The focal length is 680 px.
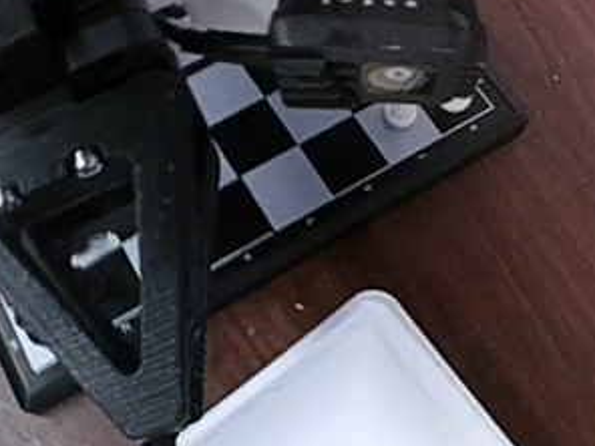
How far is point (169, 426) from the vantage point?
14.6 centimetres

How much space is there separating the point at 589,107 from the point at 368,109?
0.127m

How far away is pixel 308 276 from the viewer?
12.61 inches

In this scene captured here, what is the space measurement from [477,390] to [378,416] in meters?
0.048

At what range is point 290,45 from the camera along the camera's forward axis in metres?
0.159

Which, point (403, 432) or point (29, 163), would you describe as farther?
point (403, 432)

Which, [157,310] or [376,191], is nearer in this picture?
[157,310]

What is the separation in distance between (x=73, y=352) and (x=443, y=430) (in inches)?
7.70

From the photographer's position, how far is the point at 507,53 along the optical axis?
14.30 inches

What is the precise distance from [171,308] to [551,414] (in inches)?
8.63

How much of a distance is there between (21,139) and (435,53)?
97 millimetres

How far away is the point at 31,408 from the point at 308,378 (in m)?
0.128

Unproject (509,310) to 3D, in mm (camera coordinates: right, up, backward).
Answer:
(101, -40, -312)

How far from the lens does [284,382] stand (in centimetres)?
29.4

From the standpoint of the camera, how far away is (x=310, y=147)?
326 millimetres

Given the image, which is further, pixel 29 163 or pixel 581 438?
pixel 581 438

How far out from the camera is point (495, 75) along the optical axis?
35.8 cm

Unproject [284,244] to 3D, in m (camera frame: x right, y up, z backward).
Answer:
(-0.006, -0.010, -0.310)

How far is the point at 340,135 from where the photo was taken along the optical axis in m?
0.328

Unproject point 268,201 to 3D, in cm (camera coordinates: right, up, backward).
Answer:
(-1.3, 1.0, -31.7)

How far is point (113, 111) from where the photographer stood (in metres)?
0.142
